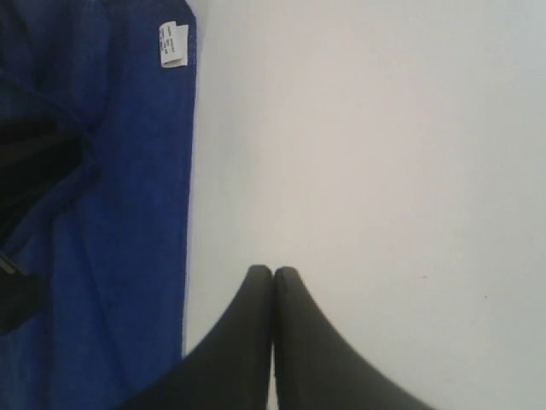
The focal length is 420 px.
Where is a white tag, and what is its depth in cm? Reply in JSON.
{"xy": [173, 36], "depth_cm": 27.2}
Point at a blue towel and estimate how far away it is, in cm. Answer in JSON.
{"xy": [103, 237], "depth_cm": 26.5}
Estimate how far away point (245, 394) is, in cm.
6.1
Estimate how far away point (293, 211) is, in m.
0.234
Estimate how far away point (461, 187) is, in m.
0.209
